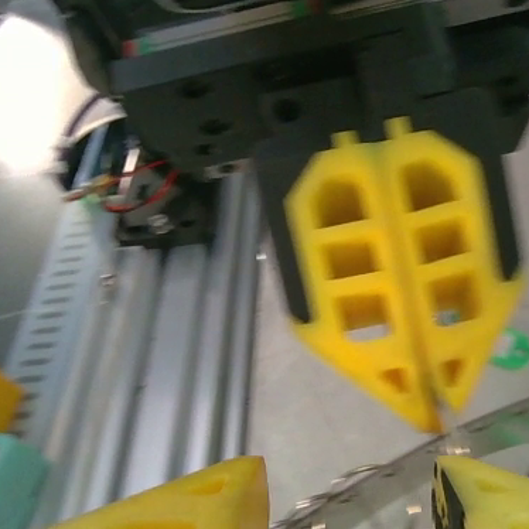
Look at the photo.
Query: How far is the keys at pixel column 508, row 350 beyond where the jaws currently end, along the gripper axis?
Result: 6.9 inches.
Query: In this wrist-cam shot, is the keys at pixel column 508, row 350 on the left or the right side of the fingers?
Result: Right.
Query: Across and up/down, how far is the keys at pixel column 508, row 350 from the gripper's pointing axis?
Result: 3.4 inches to the right, 3.6 inches down.
